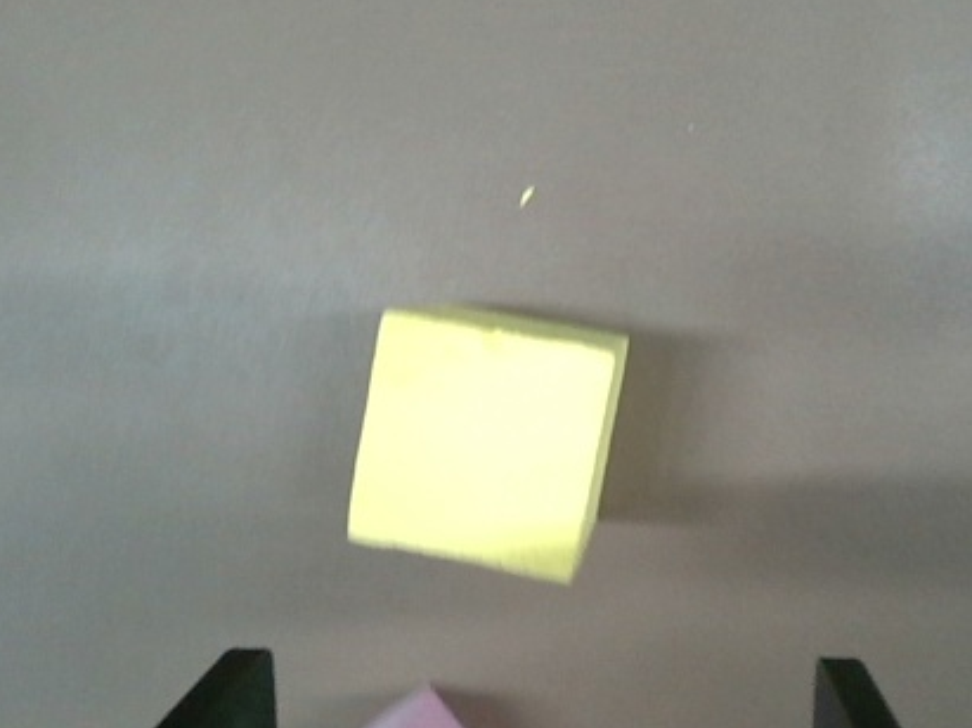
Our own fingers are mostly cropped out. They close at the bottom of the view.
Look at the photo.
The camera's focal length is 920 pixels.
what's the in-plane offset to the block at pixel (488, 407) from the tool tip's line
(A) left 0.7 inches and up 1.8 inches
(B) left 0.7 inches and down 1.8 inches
A
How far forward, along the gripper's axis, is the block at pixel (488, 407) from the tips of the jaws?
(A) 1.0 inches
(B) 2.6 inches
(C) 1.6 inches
B
